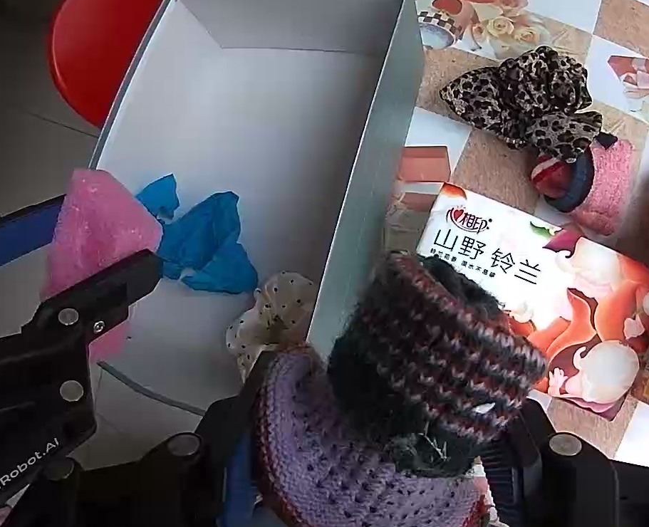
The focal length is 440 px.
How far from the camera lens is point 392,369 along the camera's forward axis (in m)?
0.078

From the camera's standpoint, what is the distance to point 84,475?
7.4cm

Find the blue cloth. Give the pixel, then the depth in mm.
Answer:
(199, 242), 337 mm

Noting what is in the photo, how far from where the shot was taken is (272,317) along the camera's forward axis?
12.03 inches

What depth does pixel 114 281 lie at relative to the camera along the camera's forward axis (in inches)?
5.50

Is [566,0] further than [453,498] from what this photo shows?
Yes

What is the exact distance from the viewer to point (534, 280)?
0.725 feet

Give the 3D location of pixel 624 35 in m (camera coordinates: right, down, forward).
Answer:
(0.248, -0.194, 0.269)

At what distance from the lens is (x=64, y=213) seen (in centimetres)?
15.9

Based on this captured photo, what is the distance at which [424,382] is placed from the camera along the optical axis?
0.074 m

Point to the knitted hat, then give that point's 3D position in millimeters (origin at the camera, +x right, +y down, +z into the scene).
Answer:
(407, 388), at (15, 23, 76)

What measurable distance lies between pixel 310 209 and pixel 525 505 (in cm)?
28.6

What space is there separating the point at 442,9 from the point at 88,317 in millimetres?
354

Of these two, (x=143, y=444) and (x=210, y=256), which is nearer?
(x=210, y=256)

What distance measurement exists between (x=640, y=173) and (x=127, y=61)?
76.9 centimetres

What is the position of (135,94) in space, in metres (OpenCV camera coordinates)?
(-0.152, -0.130, 0.306)

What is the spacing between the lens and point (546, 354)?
0.215 meters

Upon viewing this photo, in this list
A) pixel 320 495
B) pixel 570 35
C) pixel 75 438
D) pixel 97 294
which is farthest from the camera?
pixel 570 35

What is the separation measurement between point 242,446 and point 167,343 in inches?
11.90
